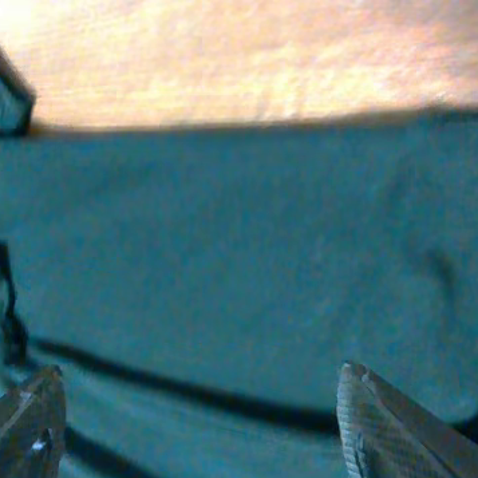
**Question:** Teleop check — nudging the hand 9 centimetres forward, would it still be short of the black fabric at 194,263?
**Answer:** Yes

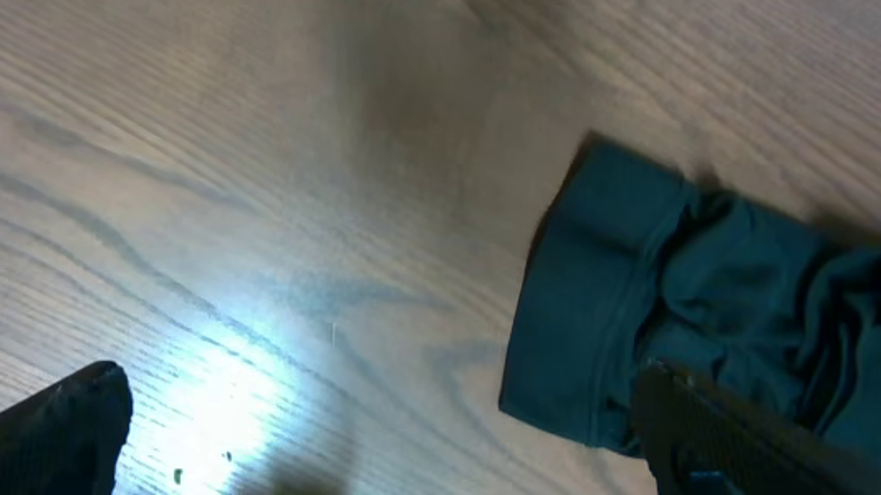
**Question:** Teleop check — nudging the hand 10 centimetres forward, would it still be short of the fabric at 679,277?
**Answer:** Yes

